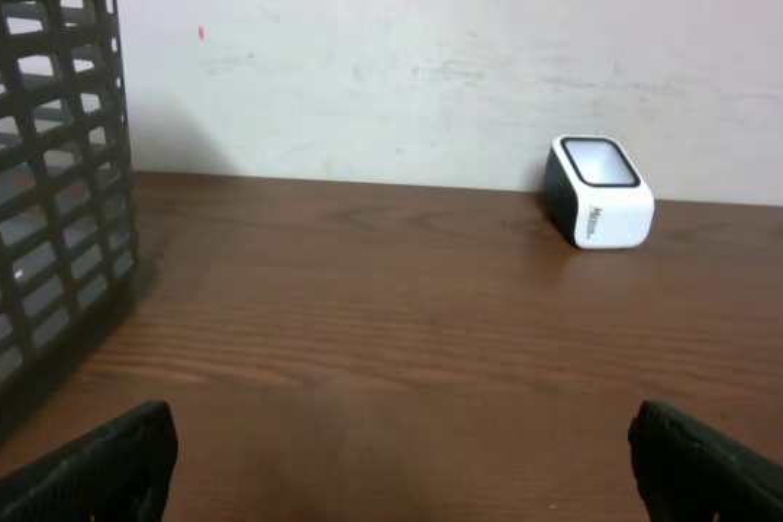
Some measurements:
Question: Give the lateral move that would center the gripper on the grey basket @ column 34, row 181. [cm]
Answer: left 19.5 centimeters

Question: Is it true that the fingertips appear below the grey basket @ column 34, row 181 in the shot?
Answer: yes

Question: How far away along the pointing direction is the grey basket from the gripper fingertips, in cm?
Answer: 17.1 centimeters

